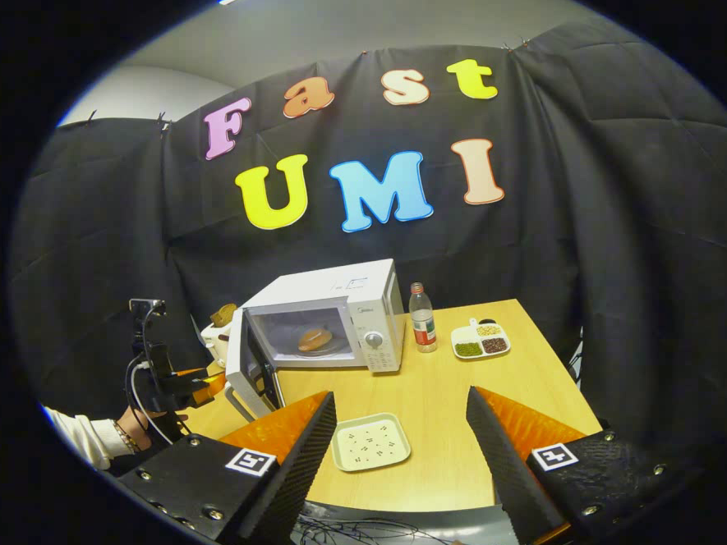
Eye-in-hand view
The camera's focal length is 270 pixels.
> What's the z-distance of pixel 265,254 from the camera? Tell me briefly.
The camera sees pixel 265,254 at a depth of 101.2 cm.
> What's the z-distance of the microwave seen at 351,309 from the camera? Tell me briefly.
The camera sees the microwave seen at 351,309 at a depth of 58.1 cm.
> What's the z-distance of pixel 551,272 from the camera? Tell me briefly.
The camera sees pixel 551,272 at a depth of 79.3 cm.
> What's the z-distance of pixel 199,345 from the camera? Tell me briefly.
The camera sees pixel 199,345 at a depth of 111.9 cm.
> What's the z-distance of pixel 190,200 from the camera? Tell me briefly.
The camera sees pixel 190,200 at a depth of 98.3 cm.
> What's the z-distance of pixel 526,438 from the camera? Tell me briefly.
The camera sees pixel 526,438 at a depth of 7.0 cm.
